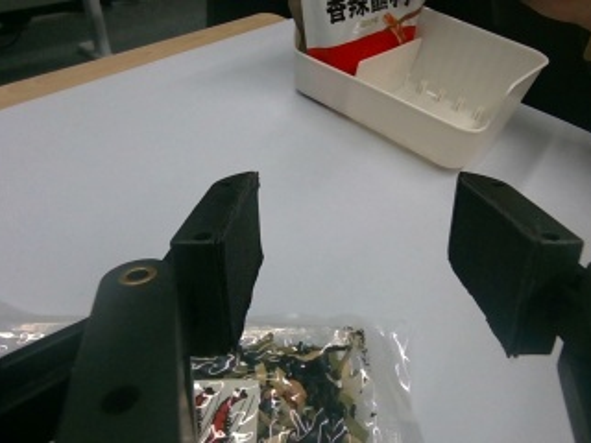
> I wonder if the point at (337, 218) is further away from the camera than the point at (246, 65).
nope
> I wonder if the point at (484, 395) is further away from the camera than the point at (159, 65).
nope
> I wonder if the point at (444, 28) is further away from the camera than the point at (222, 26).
nope
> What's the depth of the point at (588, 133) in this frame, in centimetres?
46.6
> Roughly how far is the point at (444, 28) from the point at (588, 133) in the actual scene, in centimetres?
22.9
